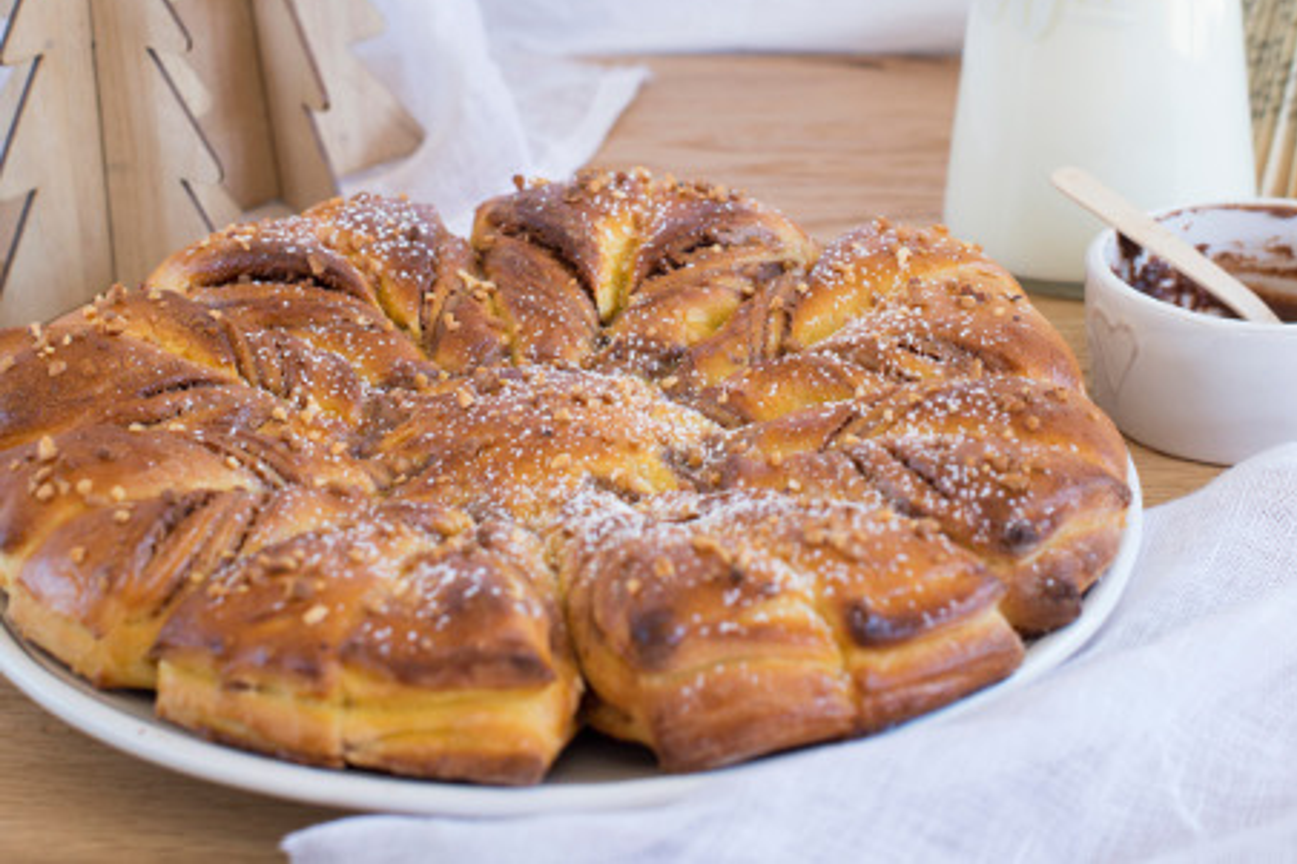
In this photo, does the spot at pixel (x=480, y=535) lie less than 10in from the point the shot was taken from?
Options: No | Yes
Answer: No
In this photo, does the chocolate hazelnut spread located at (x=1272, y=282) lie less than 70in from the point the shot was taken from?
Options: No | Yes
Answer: Yes
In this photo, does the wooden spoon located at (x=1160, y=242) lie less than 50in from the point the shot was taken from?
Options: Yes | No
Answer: Yes
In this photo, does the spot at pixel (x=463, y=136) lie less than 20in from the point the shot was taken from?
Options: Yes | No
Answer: No
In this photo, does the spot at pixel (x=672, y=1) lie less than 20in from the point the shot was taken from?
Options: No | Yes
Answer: No
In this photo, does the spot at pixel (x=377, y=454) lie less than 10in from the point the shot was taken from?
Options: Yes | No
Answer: No
